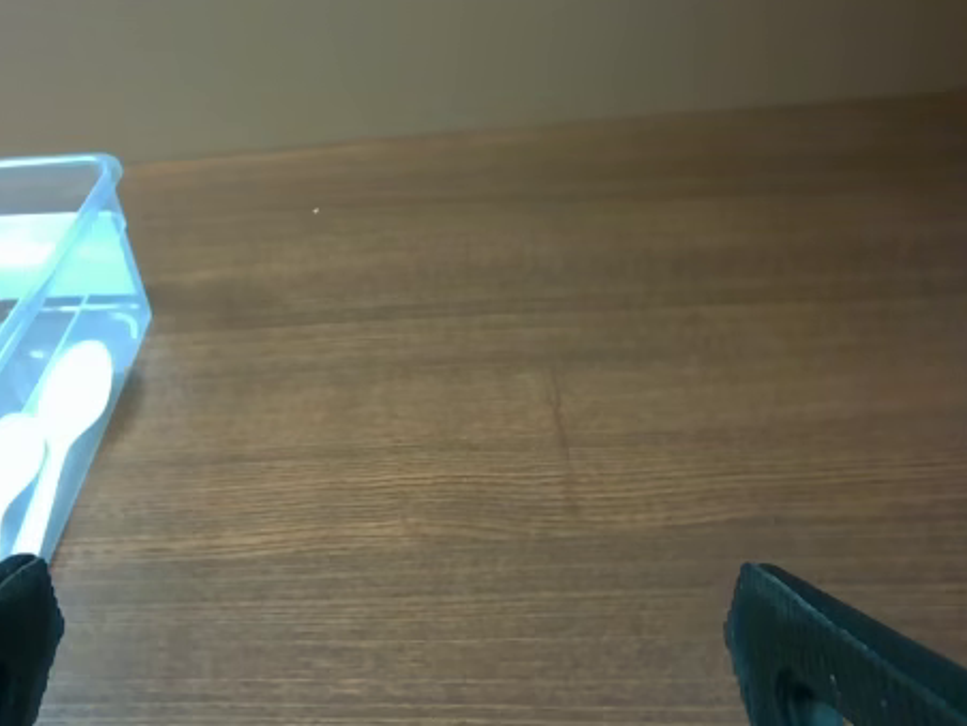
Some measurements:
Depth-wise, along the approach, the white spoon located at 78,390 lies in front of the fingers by twenty-four centimetres.
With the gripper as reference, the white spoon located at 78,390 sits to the left.
